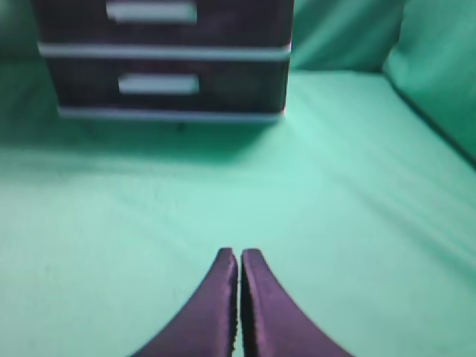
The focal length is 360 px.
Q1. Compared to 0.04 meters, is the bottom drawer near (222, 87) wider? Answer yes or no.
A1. Yes

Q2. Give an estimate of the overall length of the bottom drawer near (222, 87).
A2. 0.319 meters

